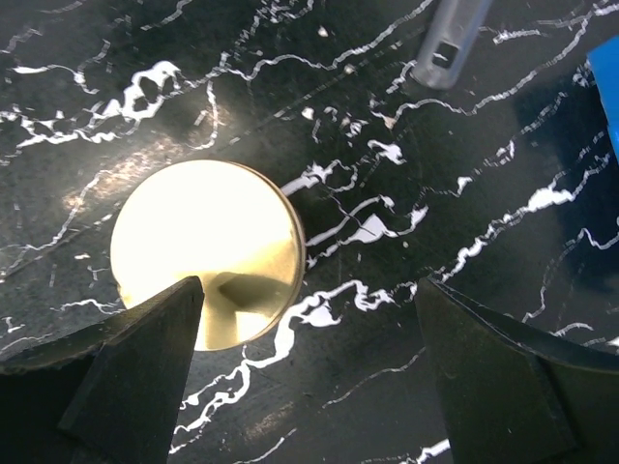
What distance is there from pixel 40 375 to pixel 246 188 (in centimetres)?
10.8

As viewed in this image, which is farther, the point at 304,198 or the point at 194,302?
the point at 304,198

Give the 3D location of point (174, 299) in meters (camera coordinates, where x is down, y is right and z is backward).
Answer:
(0.020, -0.044, -0.121)

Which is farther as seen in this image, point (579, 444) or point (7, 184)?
point (7, 184)

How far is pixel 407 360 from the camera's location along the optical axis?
0.237 m

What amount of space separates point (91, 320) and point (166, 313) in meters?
0.161

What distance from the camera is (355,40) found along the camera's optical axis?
8.87 inches

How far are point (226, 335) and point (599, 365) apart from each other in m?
0.138

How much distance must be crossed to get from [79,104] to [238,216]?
14.9cm

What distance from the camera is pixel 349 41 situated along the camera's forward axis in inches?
8.87

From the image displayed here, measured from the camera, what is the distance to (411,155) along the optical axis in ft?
0.752

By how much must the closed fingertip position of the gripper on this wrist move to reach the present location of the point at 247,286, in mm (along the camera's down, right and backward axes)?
(3, -27, -16)

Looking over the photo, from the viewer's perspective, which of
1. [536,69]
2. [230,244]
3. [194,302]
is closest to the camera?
[194,302]

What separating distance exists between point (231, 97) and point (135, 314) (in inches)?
6.41

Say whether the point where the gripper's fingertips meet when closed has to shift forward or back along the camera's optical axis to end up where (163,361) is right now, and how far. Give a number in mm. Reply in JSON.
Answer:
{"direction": "back", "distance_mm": 38}

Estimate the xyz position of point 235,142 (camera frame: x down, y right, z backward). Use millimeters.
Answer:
(-57, -47, -230)

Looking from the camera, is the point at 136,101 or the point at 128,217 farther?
the point at 136,101

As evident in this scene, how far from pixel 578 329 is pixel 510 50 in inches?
6.96

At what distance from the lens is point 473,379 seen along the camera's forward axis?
96 millimetres

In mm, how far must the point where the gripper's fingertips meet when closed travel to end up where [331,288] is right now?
88

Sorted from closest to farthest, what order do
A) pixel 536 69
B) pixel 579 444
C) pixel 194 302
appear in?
pixel 579 444, pixel 194 302, pixel 536 69

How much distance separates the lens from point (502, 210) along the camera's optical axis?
23.1 cm

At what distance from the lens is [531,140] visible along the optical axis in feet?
0.748

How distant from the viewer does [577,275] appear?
0.233 m

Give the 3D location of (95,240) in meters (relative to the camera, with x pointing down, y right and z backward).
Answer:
(0.003, -0.136, -0.234)

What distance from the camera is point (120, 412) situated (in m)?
0.086

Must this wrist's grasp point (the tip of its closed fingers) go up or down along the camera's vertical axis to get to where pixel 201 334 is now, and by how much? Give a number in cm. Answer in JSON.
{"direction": "down", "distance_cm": 2.3}
